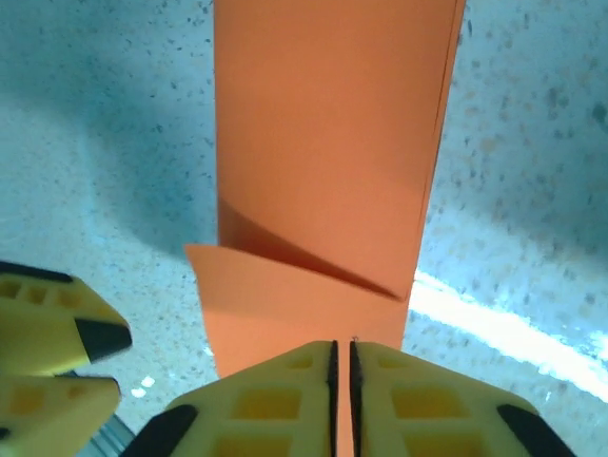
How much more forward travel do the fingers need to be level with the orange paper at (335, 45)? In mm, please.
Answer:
74
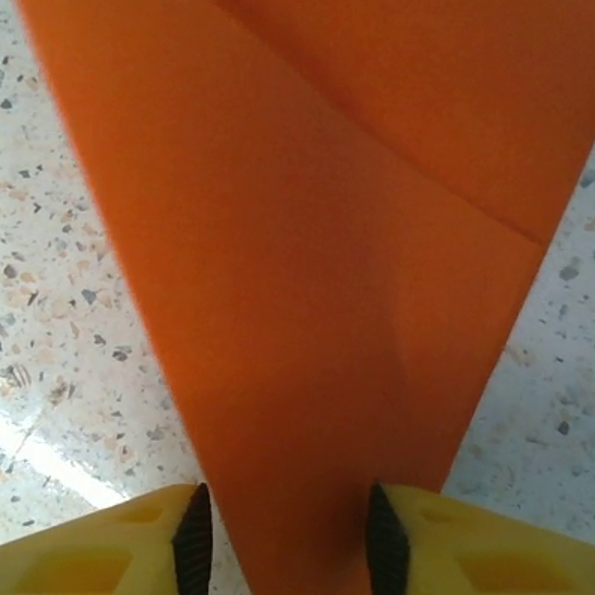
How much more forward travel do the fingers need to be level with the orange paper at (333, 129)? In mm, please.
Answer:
40
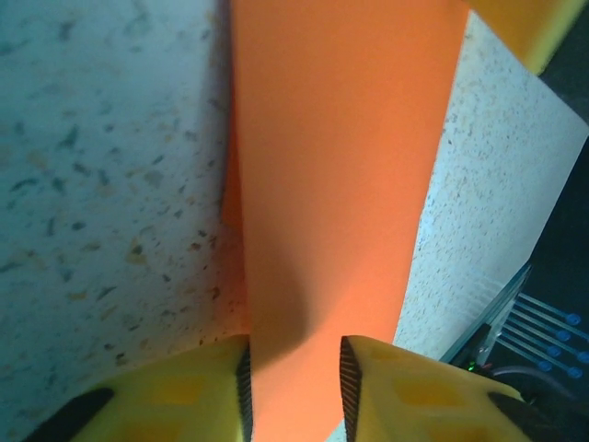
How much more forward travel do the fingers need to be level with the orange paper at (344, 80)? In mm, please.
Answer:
25
